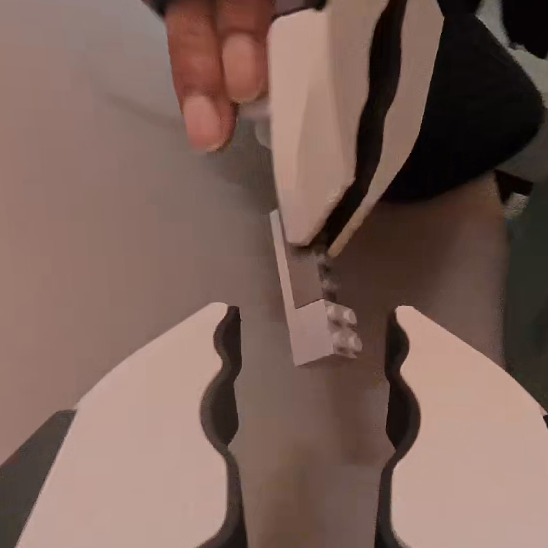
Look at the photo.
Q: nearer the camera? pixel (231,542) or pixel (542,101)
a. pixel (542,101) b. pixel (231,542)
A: b
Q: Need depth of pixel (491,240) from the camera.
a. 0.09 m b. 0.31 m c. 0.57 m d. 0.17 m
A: b
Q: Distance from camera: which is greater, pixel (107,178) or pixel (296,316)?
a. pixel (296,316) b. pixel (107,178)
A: b
